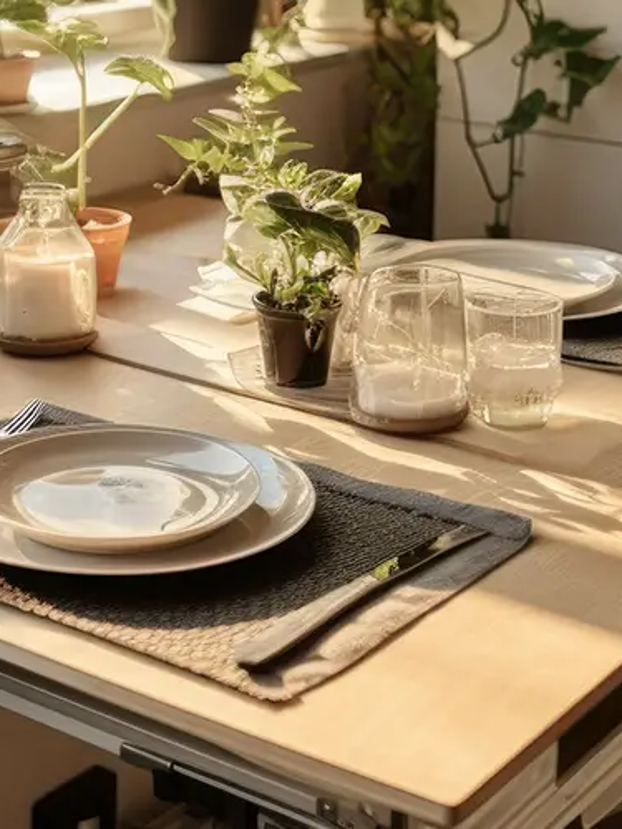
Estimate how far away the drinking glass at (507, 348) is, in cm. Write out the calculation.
Edge pixels: (511, 286), (511, 429)
True size across the view ≈ 12.4 cm
Size in the image = 429 - 286 = 143 px
Focal length ≈ 1900 px
Distance = focal length × true size / size in the image = 1900 × 12.4 / 143 = 164.8 cm
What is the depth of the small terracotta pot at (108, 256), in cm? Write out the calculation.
Edge pixels: (88, 206), (112, 291)
True size across the view ≈ 9.5 cm
Size in the image = √((112 - 88)² + (291 - 206)²) = 88 px
Distance = focal length × true size / size in the image = 1900 × 9.5 / 88 = 205.1 cm
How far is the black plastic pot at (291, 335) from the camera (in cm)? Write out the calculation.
Edge pixels: (259, 293), (324, 385)
True size across the view ≈ 10.3 cm
Size in the image = √((324 - 259)² + (385 - 293)²) = 113 px
Distance = focal length × true size / size in the image = 1900 × 10.3 / 113 = 173.2 cm
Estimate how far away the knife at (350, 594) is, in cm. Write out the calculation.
Edge pixels: (236, 666), (466, 527)
True size across the view ≈ 17.7 cm
Size in the image = √((466 - 236)² + (666 - 527)²) = 269 px
Distance = focal length × true size / size in the image = 1900 × 17.7 / 269 = 125.0 cm
